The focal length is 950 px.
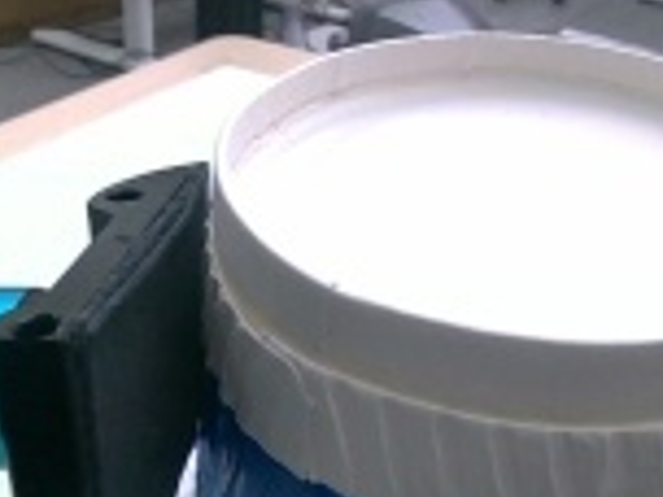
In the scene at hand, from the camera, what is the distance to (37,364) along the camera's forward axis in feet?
0.246

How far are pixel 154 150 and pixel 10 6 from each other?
223.4cm

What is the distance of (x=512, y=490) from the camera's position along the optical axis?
0.072 metres

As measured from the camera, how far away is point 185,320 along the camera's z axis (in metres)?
0.093

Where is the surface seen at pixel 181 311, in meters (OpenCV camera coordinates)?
(-0.014, 0.006, 0.092)

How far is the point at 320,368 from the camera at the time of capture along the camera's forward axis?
0.249 feet

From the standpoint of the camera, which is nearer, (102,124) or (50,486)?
(50,486)

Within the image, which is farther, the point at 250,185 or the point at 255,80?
the point at 255,80

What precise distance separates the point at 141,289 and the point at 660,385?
44 millimetres

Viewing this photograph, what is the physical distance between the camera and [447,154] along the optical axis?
0.324 feet

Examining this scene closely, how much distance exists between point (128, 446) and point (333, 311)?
0.022 meters

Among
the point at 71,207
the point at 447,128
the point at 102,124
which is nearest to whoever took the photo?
the point at 447,128

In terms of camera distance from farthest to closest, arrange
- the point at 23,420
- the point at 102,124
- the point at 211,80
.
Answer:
the point at 211,80 → the point at 102,124 → the point at 23,420

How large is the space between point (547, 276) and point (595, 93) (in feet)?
0.150

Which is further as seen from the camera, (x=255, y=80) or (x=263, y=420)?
(x=255, y=80)

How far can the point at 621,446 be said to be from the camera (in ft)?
0.230

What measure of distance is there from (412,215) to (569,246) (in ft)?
0.049

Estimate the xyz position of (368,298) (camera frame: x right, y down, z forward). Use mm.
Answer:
(3, 4, 72)

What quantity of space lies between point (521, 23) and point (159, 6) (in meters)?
1.143

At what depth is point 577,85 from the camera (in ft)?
0.399

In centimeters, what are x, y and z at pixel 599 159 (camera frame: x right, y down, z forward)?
(2.8, -0.9, 9.8)

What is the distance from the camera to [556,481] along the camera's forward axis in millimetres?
71

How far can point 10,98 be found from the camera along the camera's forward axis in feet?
7.530
